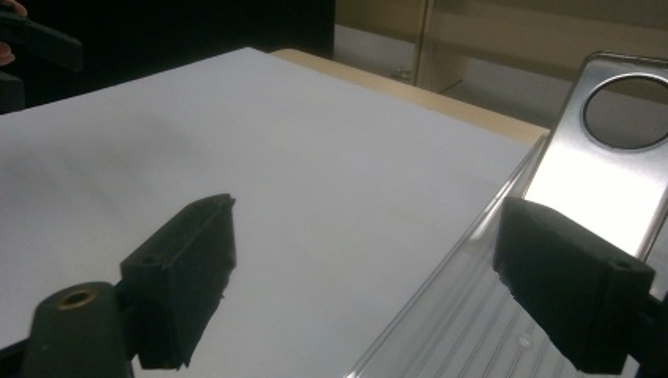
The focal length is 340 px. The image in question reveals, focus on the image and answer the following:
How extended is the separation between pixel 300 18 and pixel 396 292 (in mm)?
1370

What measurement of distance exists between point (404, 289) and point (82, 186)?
31.5 cm

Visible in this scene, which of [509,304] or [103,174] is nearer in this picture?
[509,304]

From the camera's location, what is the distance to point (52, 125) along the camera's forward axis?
0.422 m

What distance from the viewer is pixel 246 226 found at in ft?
0.941

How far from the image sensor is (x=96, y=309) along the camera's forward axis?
0.188 feet

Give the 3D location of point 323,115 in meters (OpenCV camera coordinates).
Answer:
(-0.013, -0.095, 0.440)

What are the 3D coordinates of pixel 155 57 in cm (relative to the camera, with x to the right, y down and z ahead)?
(-51.6, -38.2, 98.4)

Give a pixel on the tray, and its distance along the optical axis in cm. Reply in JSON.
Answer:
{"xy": [441, 315], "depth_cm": 21.7}

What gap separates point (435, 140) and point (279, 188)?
0.607ft

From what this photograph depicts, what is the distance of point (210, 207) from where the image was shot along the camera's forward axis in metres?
0.086

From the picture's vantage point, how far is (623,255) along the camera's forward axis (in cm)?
6.8

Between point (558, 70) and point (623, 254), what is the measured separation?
1691mm

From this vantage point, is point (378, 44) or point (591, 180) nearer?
point (591, 180)

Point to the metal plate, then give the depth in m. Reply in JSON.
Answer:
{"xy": [607, 158], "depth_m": 0.233}

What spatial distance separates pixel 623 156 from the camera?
0.229m

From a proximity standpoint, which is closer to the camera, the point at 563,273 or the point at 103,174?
the point at 563,273

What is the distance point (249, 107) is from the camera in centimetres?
46.1

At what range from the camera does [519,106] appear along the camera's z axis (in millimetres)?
1941
